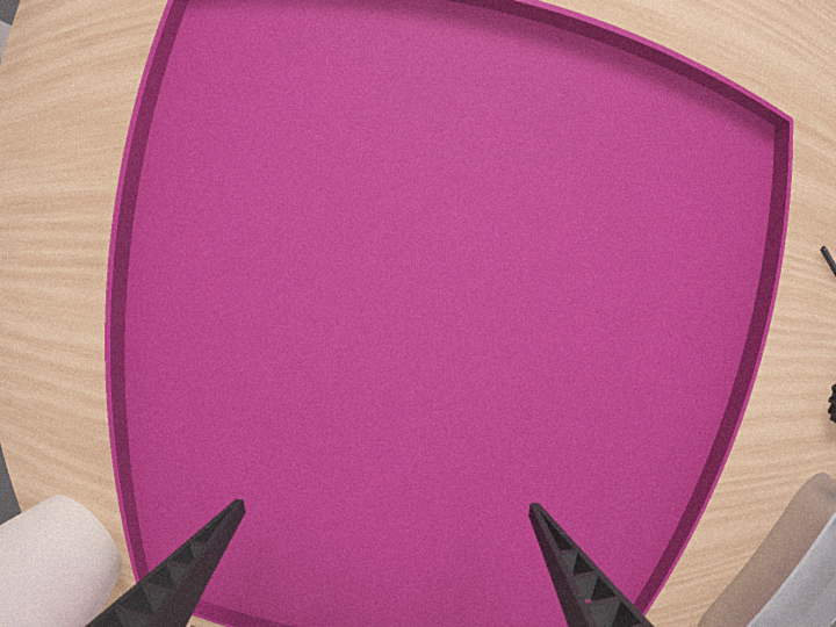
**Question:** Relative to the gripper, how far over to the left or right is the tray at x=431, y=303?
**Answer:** 1.5 centimeters to the right

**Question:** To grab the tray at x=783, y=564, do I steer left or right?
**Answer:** right

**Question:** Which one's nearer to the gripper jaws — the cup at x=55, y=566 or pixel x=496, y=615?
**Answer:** pixel x=496, y=615

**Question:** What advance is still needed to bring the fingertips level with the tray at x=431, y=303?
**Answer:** 3.5 centimeters

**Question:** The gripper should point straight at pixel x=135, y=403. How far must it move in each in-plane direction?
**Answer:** 10.7 centimeters to the left; 1.8 centimeters up

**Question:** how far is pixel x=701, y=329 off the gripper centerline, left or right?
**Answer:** 12.6 centimeters to the right

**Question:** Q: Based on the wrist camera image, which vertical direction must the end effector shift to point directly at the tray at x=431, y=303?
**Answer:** up

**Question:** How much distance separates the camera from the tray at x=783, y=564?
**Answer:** 15.0 centimeters

